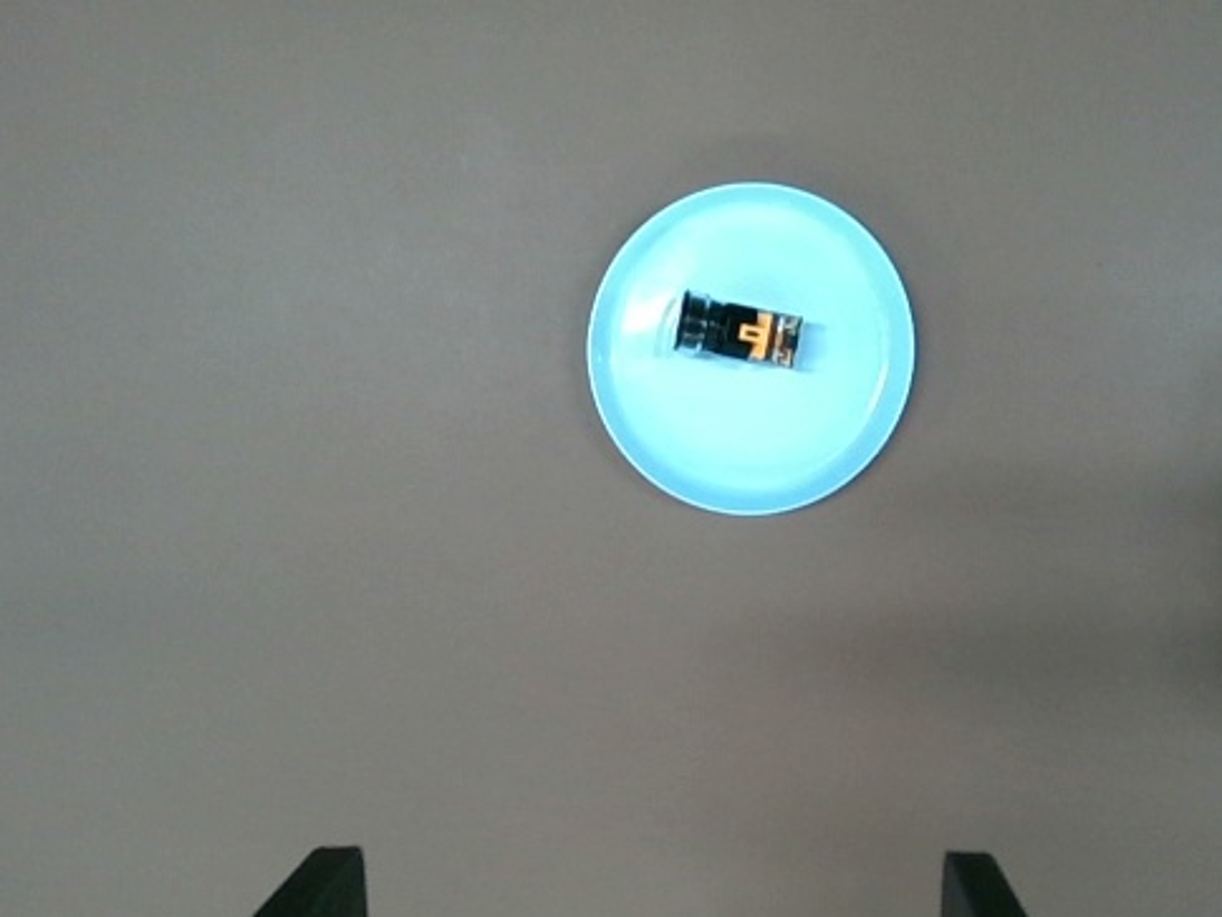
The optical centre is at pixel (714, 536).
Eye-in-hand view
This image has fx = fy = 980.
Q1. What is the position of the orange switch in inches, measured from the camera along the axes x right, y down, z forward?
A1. (0.6, -4.4, 21.0)

